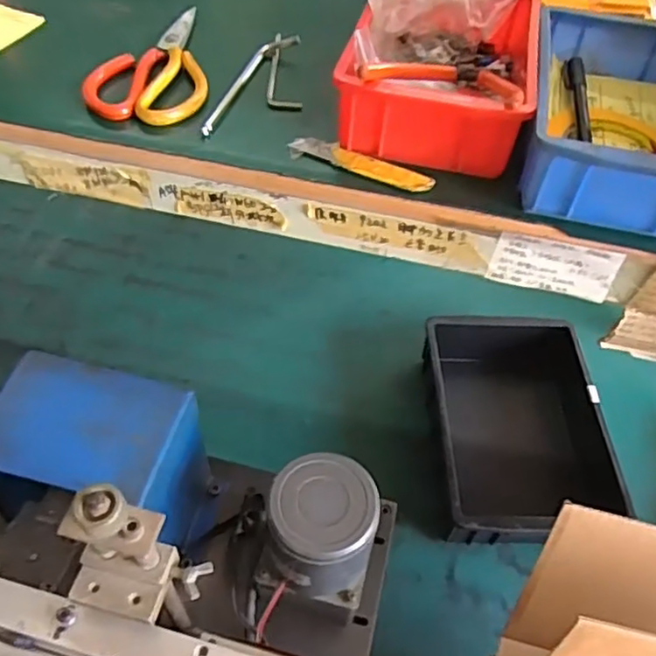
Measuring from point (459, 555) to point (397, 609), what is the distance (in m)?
0.10

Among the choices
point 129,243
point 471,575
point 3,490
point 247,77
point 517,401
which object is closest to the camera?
point 3,490

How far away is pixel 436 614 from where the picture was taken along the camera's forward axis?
2.212 feet

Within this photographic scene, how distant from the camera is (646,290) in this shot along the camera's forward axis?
1.422 ft

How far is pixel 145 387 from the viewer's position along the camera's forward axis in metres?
0.46

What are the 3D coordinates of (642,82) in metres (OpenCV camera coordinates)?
(0.252, -0.197, 0.503)

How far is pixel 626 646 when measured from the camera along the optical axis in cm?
36.0

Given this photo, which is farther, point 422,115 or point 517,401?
point 517,401

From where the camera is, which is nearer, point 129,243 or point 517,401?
point 517,401

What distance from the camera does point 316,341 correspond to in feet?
2.92

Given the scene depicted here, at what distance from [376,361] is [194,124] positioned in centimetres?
47.4

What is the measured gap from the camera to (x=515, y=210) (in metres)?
0.43

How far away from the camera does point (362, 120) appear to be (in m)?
0.43

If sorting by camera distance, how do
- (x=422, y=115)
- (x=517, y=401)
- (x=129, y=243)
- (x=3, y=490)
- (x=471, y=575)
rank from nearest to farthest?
(x=422, y=115)
(x=3, y=490)
(x=471, y=575)
(x=517, y=401)
(x=129, y=243)

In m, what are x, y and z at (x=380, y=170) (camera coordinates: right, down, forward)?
(0.037, -0.111, 0.441)

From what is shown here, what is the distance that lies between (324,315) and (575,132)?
0.53 meters

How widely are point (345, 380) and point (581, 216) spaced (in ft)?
1.58

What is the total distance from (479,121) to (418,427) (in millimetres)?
488

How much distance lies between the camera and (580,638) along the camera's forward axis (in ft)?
1.20

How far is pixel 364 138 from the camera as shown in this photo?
0.44m

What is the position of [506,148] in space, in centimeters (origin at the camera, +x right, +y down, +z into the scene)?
(12.2, -12.2, 42.7)

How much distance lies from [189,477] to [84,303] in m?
0.53

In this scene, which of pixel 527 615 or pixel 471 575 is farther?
pixel 471 575
